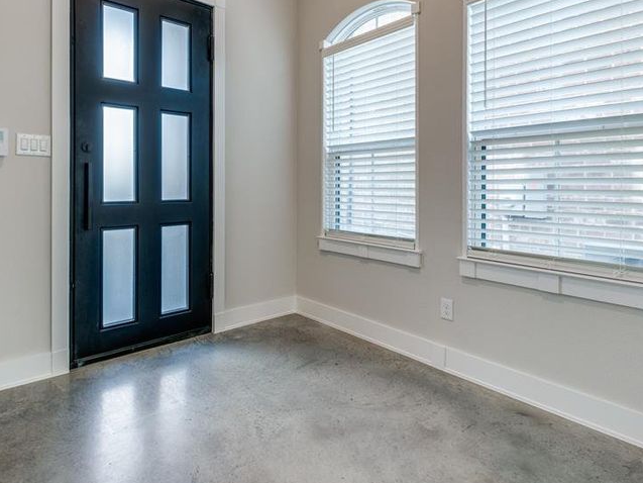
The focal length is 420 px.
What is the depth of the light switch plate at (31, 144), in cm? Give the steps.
Edges: (15, 143), (50, 146)
Physical span: about 19.6 cm
Apparent span = sqrt((50 - 15)^2 + (146 - 143)^2) = 35 px
Depth = focal length * physical span / apparent span = 420 * 19.6 / 35 = 235.2 cm
